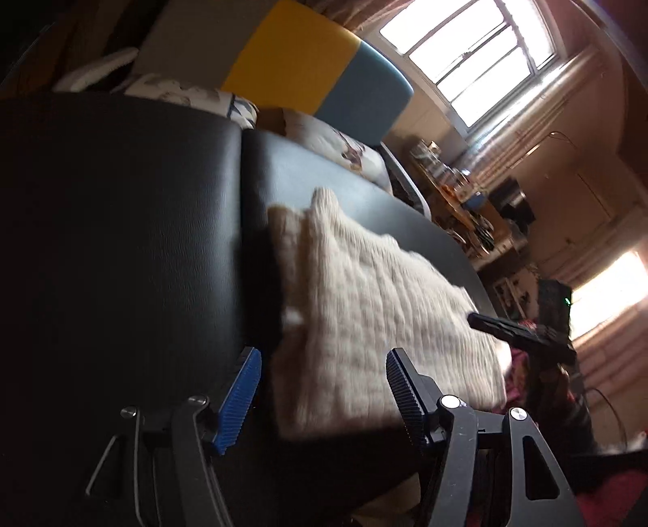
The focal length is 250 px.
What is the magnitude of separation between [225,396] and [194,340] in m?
0.094

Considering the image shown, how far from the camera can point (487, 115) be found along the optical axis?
119.6cm

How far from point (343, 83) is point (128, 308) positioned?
994 millimetres

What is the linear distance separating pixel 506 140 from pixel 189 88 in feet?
5.875

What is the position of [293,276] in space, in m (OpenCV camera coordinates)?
(-0.027, -0.006, 0.220)

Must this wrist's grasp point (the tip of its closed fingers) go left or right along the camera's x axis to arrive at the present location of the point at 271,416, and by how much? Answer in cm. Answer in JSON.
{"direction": "left", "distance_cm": 3.8}

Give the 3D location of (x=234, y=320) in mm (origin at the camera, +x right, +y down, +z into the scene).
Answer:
(-68, 29, 181)

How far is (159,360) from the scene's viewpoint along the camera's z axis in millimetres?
131

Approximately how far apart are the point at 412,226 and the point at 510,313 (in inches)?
91.25

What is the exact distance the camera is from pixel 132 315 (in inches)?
5.22

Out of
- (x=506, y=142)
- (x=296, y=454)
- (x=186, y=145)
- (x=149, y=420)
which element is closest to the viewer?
(x=149, y=420)

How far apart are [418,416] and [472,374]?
0.293m

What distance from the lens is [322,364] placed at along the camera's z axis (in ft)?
0.588

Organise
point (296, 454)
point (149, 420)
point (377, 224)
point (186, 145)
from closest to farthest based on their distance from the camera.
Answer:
point (149, 420) → point (296, 454) → point (186, 145) → point (377, 224)

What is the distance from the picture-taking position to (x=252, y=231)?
0.241 meters

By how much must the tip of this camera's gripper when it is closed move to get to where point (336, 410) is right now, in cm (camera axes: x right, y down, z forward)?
(1.0, 5.9, 3.8)

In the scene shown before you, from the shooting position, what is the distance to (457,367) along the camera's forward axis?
277mm

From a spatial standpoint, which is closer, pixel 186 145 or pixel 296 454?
pixel 296 454

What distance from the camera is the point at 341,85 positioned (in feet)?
2.384

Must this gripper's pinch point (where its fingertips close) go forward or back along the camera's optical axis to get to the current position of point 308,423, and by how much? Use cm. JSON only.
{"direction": "forward", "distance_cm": 2.7}

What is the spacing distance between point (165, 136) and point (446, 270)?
0.618 metres

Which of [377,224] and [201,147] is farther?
[377,224]

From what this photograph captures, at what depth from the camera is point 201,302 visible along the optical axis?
0.560 ft

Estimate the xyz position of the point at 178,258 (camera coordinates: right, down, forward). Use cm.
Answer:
(-11.5, -2.0, 17.5)

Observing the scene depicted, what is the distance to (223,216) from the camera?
22.6 centimetres

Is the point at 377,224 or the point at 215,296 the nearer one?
the point at 215,296

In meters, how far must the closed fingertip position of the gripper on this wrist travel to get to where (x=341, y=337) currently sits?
0.069
